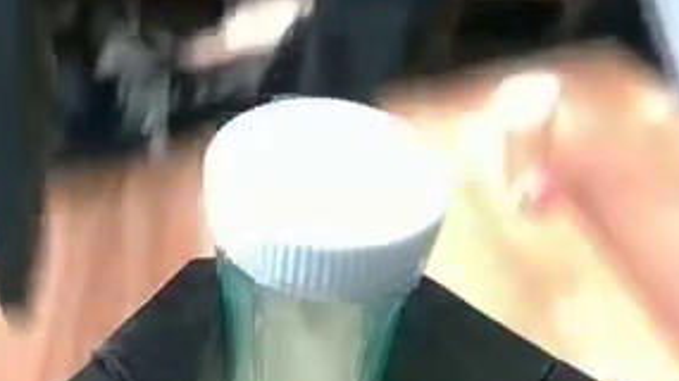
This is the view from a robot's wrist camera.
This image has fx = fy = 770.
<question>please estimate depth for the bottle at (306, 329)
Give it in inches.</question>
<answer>~3.6 inches</answer>
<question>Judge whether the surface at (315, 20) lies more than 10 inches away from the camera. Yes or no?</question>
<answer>No</answer>
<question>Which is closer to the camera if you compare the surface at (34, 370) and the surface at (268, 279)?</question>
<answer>The surface at (268, 279)</answer>
